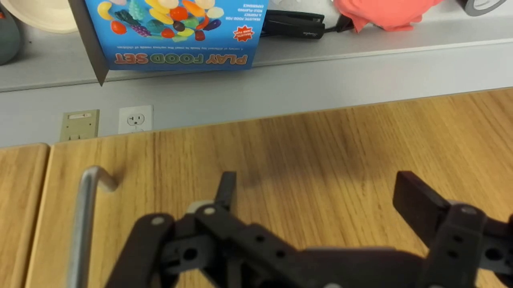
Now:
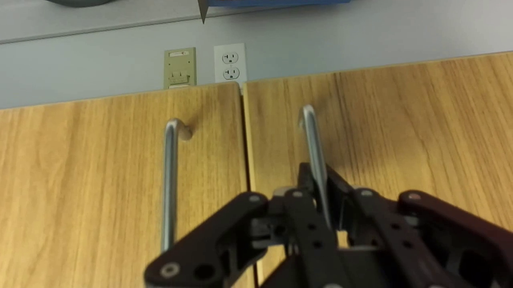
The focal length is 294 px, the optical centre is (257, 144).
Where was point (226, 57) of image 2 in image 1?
[131, 118]
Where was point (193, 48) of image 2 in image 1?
[96, 110]
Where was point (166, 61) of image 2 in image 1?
[64, 123]
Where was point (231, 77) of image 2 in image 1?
hidden
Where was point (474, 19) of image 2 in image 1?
[360, 85]
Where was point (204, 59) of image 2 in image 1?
[107, 121]
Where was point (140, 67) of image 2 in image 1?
[33, 130]
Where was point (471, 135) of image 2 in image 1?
[281, 191]
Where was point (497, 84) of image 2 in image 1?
[308, 139]
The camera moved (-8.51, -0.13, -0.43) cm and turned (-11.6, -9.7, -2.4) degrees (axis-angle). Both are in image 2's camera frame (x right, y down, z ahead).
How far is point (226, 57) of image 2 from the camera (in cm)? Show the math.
Match in image 1: (131, 118)
Lens distortion: small
Without the rotation = (131, 118) rotated by (11.6, 9.7, 2.4) degrees = (185, 55)
Disparity in x = 185 − 226 = -41 px
Pixels from centre = 185 − 257 = -72 px
Depth = (focal length × move right − pixels from centre × move ahead) ÷ disparity = (294 × (-8.51) − (-72) × (-0.43)) ÷ (-41) = (-2501.94 − 30.96) ÷ (-41) = -2532.9 ÷ (-41) = 61.8 cm
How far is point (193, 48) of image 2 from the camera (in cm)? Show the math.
Match in image 1: (96, 110)
Lens distortion: small
Without the rotation = (96, 110) rotated by (11.6, 9.7, 2.4) degrees = (153, 47)
Disparity in x = 153 − 193 = -40 px
Pixels from centre = 153 − 257 = -104 px
Depth = (focal length × move right − pixels from centre × move ahead) ÷ disparity = (294 × (-8.51) − (-104) × (-0.43)) ÷ (-40) = (-2501.94 − 44.72) ÷ (-40) = -2546.66 ÷ (-40) = 63.7 cm
